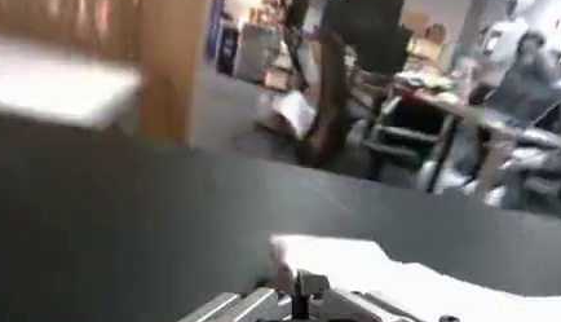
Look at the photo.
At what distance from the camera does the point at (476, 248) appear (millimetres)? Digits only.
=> 472
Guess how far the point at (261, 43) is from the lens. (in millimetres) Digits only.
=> 5928
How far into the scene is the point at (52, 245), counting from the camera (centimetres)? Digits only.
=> 30.9
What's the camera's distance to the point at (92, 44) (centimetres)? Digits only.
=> 124.7
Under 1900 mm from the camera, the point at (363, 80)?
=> nope
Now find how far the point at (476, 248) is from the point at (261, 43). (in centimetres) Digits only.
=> 573.6
